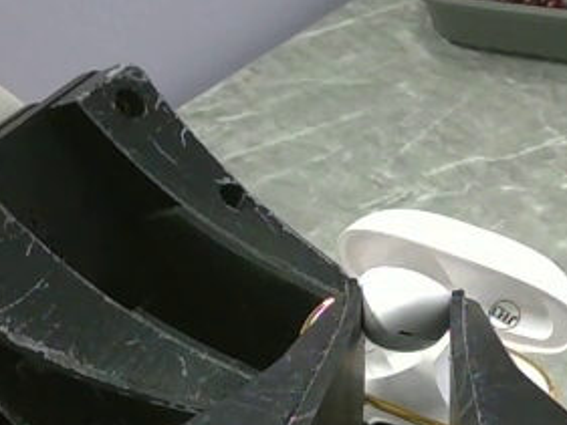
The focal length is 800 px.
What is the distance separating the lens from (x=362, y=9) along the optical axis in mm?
756

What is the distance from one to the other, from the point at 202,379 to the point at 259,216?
1.81 inches

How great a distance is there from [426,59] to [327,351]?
1.972 feet

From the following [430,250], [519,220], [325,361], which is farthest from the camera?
[519,220]

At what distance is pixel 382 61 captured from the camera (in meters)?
0.697

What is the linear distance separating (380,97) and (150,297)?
0.490 m

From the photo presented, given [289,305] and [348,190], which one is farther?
[348,190]

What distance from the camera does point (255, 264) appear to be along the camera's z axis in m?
0.187

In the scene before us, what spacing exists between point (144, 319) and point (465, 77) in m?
0.535

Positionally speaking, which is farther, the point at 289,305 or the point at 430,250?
the point at 289,305

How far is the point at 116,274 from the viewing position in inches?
7.85

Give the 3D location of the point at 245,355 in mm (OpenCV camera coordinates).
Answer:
(-9, 37, 210)

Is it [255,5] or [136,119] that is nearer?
[136,119]

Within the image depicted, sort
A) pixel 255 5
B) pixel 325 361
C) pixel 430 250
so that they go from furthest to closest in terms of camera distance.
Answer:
pixel 255 5 → pixel 430 250 → pixel 325 361

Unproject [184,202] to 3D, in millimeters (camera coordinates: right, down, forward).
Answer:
(-22, -2, 190)

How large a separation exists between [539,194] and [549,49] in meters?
0.141

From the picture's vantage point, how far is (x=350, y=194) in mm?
608

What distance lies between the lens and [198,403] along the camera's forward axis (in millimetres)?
161

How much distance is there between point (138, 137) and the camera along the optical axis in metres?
0.192

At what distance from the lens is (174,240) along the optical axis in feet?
0.649

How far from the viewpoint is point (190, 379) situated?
0.538 ft

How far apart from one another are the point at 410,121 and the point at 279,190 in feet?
0.391

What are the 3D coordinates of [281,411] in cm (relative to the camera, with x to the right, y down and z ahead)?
(0.0, 2.3, 9.3)
